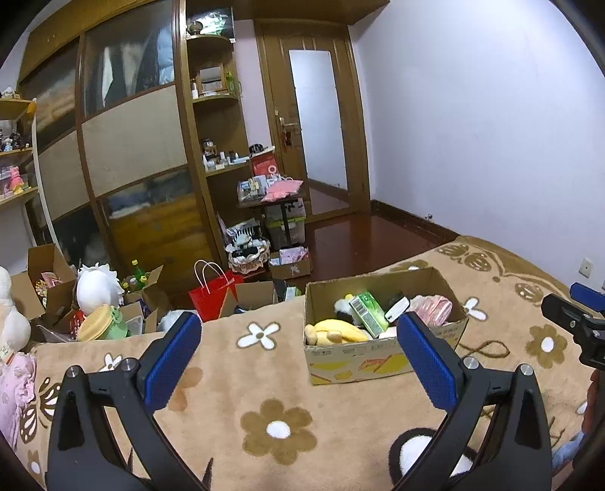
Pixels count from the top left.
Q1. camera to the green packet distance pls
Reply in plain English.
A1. Depth: 345 mm.

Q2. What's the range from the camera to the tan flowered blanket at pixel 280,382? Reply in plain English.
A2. Depth: 339 mm.

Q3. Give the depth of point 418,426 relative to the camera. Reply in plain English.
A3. That's 220 mm.

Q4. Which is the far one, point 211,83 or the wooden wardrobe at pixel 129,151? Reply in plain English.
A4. Point 211,83.

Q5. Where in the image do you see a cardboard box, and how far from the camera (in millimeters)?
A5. 382,359, 283 mm

